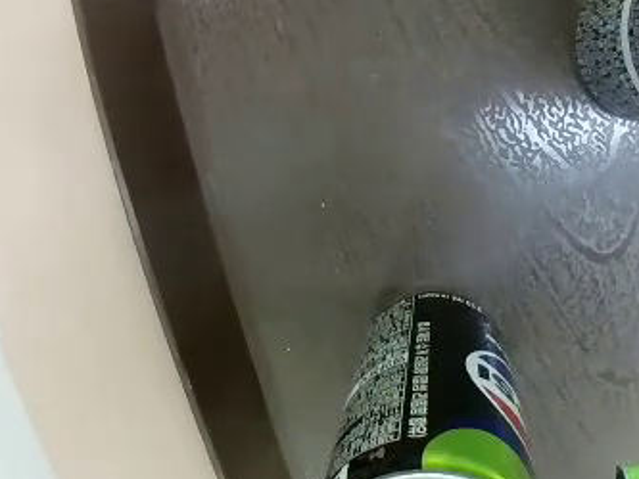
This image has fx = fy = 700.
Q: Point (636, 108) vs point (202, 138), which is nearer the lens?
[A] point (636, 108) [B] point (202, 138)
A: A
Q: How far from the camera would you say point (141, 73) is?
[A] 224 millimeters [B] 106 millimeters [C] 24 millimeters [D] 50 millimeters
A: A
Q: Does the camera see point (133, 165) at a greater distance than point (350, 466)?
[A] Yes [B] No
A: A
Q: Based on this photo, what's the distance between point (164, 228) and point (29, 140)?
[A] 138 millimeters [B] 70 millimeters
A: B
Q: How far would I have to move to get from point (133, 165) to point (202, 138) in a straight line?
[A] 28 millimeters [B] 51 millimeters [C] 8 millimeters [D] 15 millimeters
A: A
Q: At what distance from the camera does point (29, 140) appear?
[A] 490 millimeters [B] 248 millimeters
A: B
